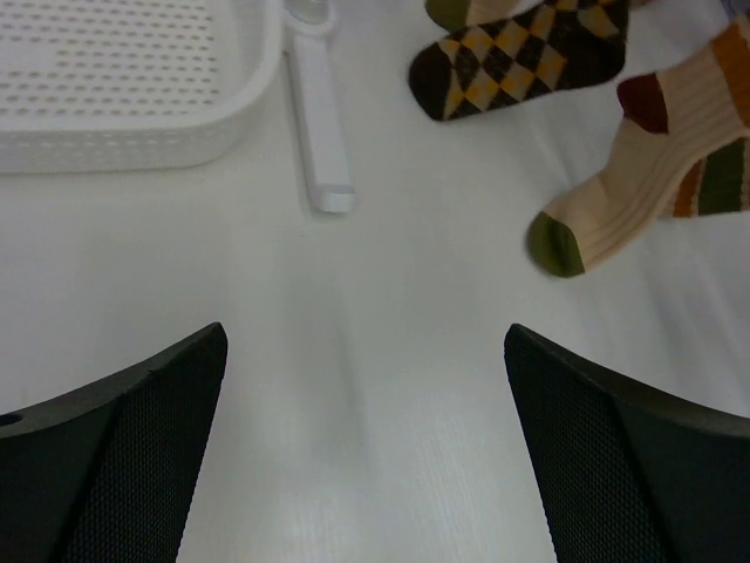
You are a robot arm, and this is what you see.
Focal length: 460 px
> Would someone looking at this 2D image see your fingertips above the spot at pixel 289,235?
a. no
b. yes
a
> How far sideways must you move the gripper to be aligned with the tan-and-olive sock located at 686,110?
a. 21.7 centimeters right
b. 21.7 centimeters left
a
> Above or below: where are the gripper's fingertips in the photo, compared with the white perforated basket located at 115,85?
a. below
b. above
a
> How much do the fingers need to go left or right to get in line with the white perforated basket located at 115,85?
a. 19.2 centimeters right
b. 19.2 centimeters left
b
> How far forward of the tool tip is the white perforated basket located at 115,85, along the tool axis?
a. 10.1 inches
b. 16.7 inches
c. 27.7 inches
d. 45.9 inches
a
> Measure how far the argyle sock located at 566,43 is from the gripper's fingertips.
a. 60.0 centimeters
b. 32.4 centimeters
b
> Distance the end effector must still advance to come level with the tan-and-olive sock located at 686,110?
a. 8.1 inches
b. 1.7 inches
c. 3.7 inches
a
